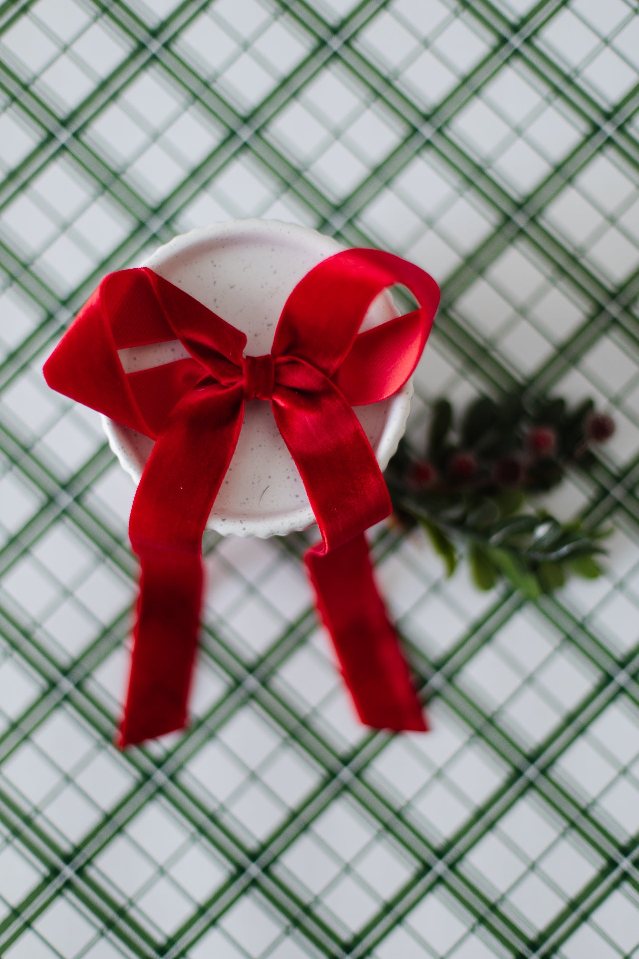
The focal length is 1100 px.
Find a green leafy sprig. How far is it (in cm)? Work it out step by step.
Pixel: (501, 490)
Edges: (402, 442), (603, 550)
Apparent size = √((603 - 402)² + (550 - 442)²) = 228 px
Physical size ≈ 8.6 cm
Depth = focal length × physical size / apparent size = 1100 × 8.6 / 228 = 41.5 cm
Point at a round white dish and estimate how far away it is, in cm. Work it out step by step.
Pixel: (255, 309)
Edges: (237, 220), (272, 533)
Apparent size = √((272 - 237)² + (533 - 220)²) = 315 px
Physical size ≈ 10.2 cm
Depth = focal length × physical size / apparent size = 1100 × 10.2 / 315 = 35.6 cm
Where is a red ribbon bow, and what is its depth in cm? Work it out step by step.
Pixel: (209, 445)
Edges: (182, 725), (243, 334)
Apparent size = √((243 - 182)² + (725 - 334)²) = 396 px
Physical size ≈ 12.4 cm
Depth = focal length × physical size / apparent size = 1100 × 12.4 / 396 = 34.4 cm
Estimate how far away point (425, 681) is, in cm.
42.4
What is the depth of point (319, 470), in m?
0.340
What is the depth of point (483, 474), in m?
0.420
